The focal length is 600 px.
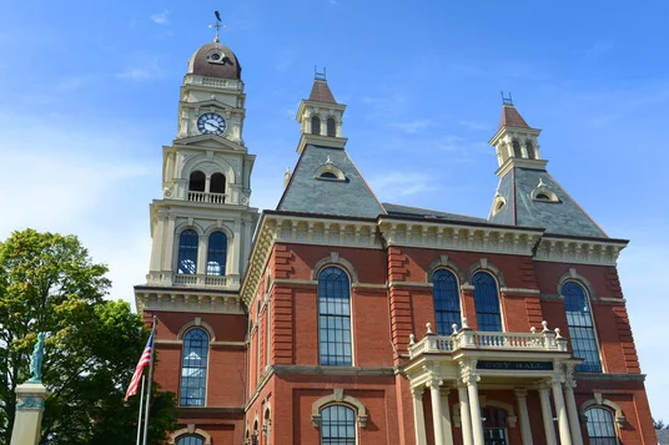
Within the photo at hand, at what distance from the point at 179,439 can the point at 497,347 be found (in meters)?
18.5

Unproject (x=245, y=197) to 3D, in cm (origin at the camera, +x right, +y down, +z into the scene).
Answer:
(-642, -179, 4330)

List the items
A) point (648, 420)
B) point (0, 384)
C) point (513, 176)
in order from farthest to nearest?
point (513, 176) > point (648, 420) > point (0, 384)

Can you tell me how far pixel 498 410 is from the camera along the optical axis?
83.1ft

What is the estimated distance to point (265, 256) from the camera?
2939 cm

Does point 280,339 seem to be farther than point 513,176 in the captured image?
No

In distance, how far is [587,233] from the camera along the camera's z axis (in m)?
32.2

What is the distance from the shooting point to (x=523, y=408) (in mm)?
25081

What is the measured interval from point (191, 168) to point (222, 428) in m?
18.7

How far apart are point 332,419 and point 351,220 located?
867 centimetres

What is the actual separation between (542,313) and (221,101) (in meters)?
29.3

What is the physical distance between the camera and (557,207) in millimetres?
33596

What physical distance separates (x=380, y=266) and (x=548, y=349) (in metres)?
7.90

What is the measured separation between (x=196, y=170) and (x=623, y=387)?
30.1m

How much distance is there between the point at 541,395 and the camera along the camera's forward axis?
24.3 metres

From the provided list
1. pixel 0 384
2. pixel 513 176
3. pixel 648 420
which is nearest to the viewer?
pixel 0 384

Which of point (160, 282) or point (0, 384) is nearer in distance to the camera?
point (0, 384)

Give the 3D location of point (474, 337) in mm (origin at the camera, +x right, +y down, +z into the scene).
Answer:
(5515, 4513, 23759)

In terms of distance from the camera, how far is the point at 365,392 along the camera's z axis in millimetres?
24688

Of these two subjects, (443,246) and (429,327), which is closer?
(429,327)

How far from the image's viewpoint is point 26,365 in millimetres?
23242

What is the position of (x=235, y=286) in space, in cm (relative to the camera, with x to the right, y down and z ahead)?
(-645, 414, 3908)

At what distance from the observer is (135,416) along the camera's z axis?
24.9 meters
